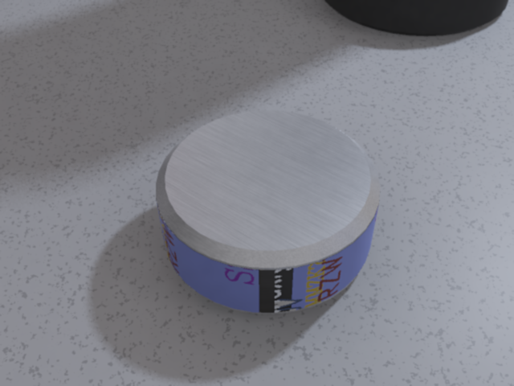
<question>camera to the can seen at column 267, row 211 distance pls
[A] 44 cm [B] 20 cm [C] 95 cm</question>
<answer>[B] 20 cm</answer>
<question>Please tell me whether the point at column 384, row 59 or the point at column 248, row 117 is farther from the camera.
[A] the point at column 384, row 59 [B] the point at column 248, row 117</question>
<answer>[A] the point at column 384, row 59</answer>
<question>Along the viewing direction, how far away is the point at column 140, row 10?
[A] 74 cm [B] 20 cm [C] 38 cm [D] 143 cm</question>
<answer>[C] 38 cm</answer>
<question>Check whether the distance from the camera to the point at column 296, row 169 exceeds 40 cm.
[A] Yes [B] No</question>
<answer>[B] No</answer>
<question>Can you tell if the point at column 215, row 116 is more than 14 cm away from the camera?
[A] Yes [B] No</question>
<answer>[A] Yes</answer>
